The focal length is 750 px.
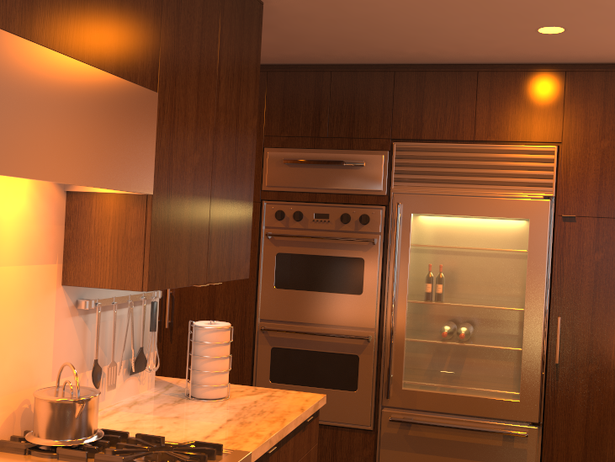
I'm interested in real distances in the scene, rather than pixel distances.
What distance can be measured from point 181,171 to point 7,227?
59cm

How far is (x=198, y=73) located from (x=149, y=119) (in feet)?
1.29

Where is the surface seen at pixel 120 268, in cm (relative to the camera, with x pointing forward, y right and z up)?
(238, -59, -12)

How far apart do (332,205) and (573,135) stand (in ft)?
4.62

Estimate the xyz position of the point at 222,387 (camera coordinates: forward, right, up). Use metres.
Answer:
(2.91, -0.33, -0.61)

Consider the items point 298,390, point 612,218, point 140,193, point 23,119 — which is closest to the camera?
point 23,119

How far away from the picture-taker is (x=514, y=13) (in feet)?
10.7

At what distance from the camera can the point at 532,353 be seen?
405 cm

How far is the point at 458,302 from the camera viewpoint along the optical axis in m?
4.19

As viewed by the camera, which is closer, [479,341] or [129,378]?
[129,378]

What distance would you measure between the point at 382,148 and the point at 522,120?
805mm

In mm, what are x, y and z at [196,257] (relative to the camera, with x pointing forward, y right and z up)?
(2684, -396, -96)

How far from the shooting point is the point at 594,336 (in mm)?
3985

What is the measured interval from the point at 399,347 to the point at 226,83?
2042 mm

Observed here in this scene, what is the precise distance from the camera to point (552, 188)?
406cm

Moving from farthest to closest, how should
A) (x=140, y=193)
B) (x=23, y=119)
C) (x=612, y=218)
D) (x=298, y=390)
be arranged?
(x=298, y=390) > (x=612, y=218) > (x=140, y=193) > (x=23, y=119)

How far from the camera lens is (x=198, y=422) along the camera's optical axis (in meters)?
2.58

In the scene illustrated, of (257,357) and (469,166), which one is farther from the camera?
(257,357)

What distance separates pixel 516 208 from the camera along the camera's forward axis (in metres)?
4.09

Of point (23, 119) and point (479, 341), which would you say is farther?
point (479, 341)

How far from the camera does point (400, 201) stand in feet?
14.0

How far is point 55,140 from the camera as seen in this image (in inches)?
73.2

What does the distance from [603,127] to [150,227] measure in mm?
2715
